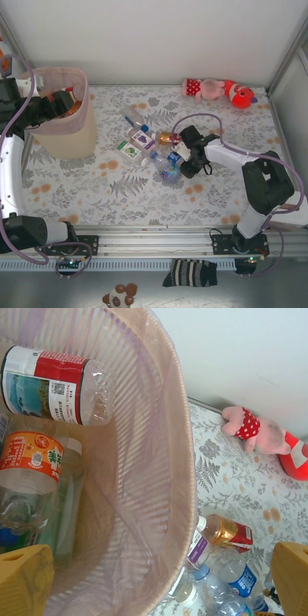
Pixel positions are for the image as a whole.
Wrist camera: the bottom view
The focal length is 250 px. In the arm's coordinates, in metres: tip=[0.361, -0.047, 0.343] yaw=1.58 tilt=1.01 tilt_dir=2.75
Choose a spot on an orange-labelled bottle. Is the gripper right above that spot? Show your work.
Orange-labelled bottle: at (32, 475)
Going straight down, the gripper lands at: (63, 571)
Offset right in the picture ≈ -0.042 m
Offset up in the picture ≈ 0.078 m
Picture right, in the arm's axes = (cos(yaw), sin(yaw)) = (cos(1.58), sin(1.58)) = (-0.009, 1.000)
Picture up, in the arm's axes = (-sin(yaw), cos(yaw)) = (-1.000, -0.009)
Move = offset right * picture right + offset up * picture up = -0.042 * (-0.009, 1.000) + 0.078 * (-1.000, -0.009) = (-0.078, -0.043) m
New position = tip + move = (0.361, -0.047) + (-0.078, -0.043) = (0.283, -0.090) m
Distance to move = sqrt((-0.078)^2 + (-0.043)^2) = 0.089 m
Lined up (within 0.02 m)? 0.089 >= 0.02, so no
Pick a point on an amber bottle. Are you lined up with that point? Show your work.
Amber bottle: at (227, 533)
Going straight down, the gripper lands at: (63, 571)
Offset right in the picture ≈ 0.326 m
Offset up in the picture ≈ 0.079 m
Picture right, in the arm's axes = (cos(yaw), sin(yaw)) = (cos(1.58), sin(1.58)) = (-0.009, 1.000)
Picture up, in the arm's axes = (-sin(yaw), cos(yaw)) = (-1.000, -0.009)
Move = offset right * picture right + offset up * picture up = 0.326 * (-0.009, 1.000) + 0.079 * (-1.000, -0.009) = (-0.082, 0.325) m
New position = tip + move = (0.361, -0.047) + (-0.082, 0.325) = (0.279, 0.278) m
Distance to move = sqrt((-0.082)^2 + 0.325^2) = 0.335 m
Lined up (within 0.02 m)? 0.335 >= 0.02, so no
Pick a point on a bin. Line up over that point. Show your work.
Bin: at (148, 469)
Going straight down, the gripper lands at: (63, 571)
Offset right in the picture ≈ 0.038 m
Offset up in the picture ≈ 0.075 m
Picture right, in the arm's axes = (cos(yaw), sin(yaw)) = (cos(1.58), sin(1.58)) = (-0.009, 1.000)
Picture up, in the arm's axes = (-sin(yaw), cos(yaw)) = (-1.000, -0.009)
Move = offset right * picture right + offset up * picture up = 0.038 * (-0.009, 1.000) + 0.075 * (-1.000, -0.009) = (-0.075, 0.037) m
New position = tip + move = (0.361, -0.047) + (-0.075, 0.037) = (0.286, -0.010) m
Distance to move = sqrt((-0.075)^2 + 0.037^2) = 0.084 m
Lined up already (within 0.02 m)? 0.084 >= 0.02, so no
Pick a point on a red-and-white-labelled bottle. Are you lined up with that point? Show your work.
Red-and-white-labelled bottle: at (54, 385)
Going straight down, the gripper lands at: (63, 571)
Offset right in the picture ≈ -0.044 m
Offset up in the picture ≈ 0.139 m
Picture right, in the arm's axes = (cos(yaw), sin(yaw)) = (cos(1.58), sin(1.58)) = (-0.009, 1.000)
Picture up, in the arm's axes = (-sin(yaw), cos(yaw)) = (-1.000, -0.009)
Move = offset right * picture right + offset up * picture up = -0.044 * (-0.009, 1.000) + 0.139 * (-1.000, -0.009) = (-0.139, -0.045) m
New position = tip + move = (0.361, -0.047) + (-0.139, -0.045) = (0.222, -0.092) m
Distance to move = sqrt((-0.139)^2 + (-0.045)^2) = 0.146 m
Lined up (within 0.02 m)? 0.146 >= 0.02, so no
